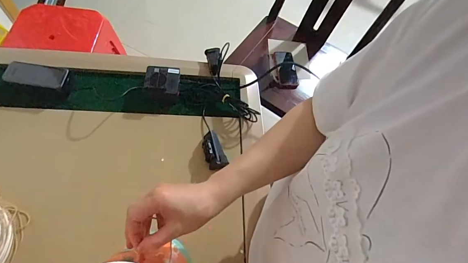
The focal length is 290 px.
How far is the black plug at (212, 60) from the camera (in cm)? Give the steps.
Edges: (209, 48), (216, 75)
Physical size parallel to the image plane ~ 7.0 cm
Apparent size = sqrt((216 - 209)**2 + (75 - 48)**2) = 28 px
Depth = focal length * physical size / apparent size = 290 * 7.0 / 28 = 72.5 cm
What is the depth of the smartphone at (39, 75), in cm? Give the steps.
Edges: (4, 71), (65, 80)
Physical size parallel to the image plane ~ 14.1 cm
Apparent size = sqrt((65 - 4)**2 + (80 - 71)**2) = 62 px
Depth = focal length * physical size / apparent size = 290 * 14.1 / 62 = 66.0 cm
